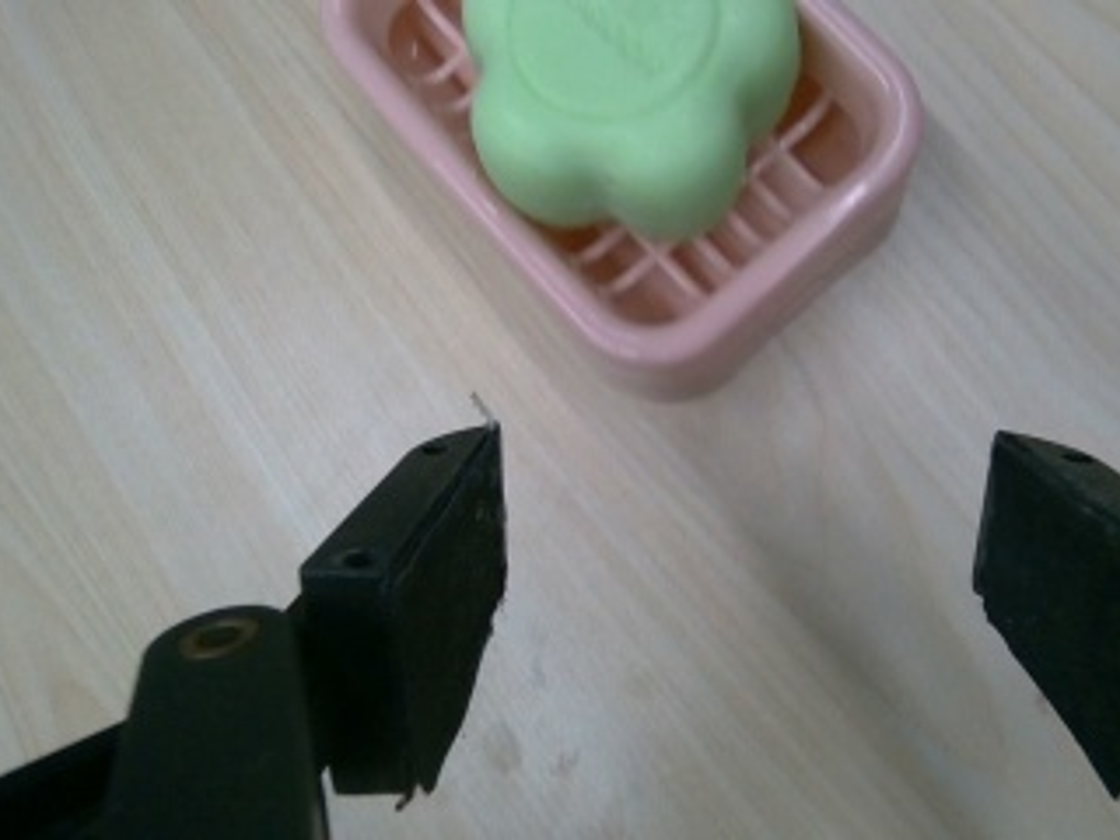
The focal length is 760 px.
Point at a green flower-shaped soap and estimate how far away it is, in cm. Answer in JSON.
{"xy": [631, 99], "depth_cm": 13.4}
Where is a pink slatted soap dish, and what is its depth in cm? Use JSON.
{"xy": [768, 278], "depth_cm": 14.8}
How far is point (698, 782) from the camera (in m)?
0.17
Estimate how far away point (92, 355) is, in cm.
19.7
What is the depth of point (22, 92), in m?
0.21
